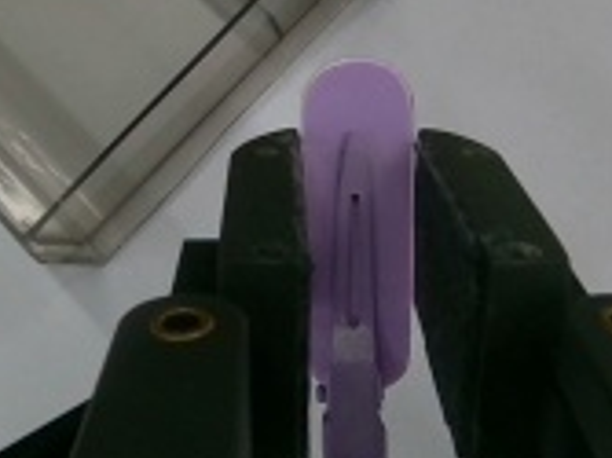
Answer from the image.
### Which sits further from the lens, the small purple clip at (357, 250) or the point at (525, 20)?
The point at (525, 20).

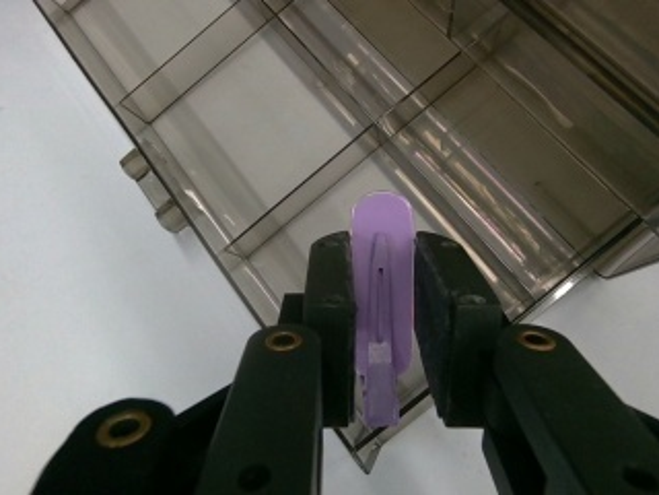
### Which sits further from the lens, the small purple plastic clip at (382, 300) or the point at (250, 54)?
The point at (250, 54).

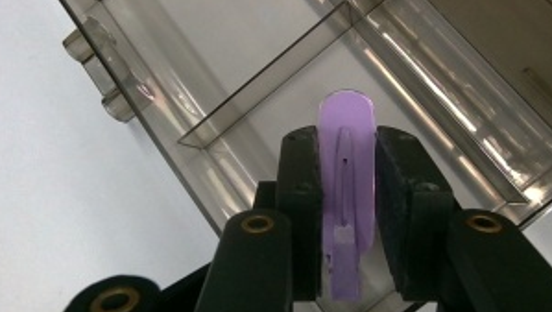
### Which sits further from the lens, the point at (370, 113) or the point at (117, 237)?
The point at (117, 237).

